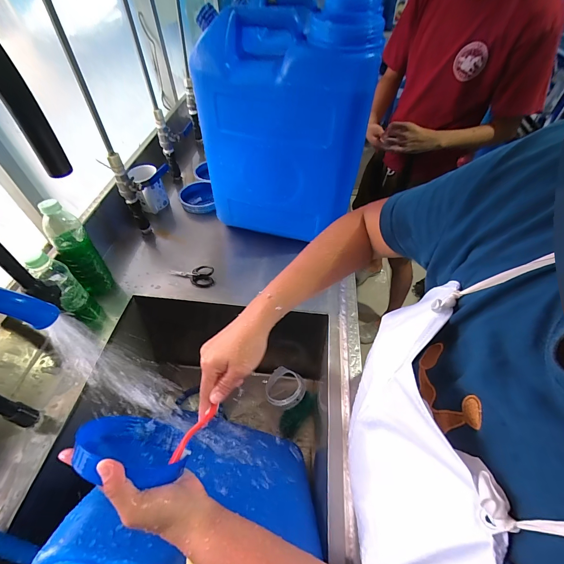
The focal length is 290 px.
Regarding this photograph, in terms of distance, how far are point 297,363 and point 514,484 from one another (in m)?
0.720

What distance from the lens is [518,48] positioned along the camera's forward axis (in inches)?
28.48

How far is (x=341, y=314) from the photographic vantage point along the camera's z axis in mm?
601

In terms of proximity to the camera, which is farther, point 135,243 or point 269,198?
point 135,243

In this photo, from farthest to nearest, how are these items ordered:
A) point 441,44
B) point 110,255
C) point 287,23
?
point 441,44
point 110,255
point 287,23

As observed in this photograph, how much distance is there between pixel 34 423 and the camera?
468 millimetres

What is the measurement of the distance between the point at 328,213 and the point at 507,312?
0.478 metres

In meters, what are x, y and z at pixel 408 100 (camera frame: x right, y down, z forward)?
(0.426, -0.610, 0.988)

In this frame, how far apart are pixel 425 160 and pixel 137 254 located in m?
0.972

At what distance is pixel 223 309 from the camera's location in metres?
0.640

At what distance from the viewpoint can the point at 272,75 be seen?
0.482m

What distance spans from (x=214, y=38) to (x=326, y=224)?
0.394 meters

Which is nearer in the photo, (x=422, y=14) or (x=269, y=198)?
(x=269, y=198)

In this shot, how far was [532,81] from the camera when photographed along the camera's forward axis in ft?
2.488

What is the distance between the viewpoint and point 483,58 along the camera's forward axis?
2.562 feet

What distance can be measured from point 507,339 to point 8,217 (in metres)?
0.844

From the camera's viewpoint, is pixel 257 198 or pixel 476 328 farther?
pixel 257 198

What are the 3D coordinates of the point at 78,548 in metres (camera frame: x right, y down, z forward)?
(-0.207, 0.270, 0.299)

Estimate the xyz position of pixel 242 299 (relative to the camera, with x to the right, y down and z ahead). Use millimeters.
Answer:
(-86, 36, 629)

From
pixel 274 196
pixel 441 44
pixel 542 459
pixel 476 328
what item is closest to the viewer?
pixel 542 459

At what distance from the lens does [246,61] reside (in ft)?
1.642

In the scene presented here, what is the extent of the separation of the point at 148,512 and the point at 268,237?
57.6 cm

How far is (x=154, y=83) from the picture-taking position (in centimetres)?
102.4
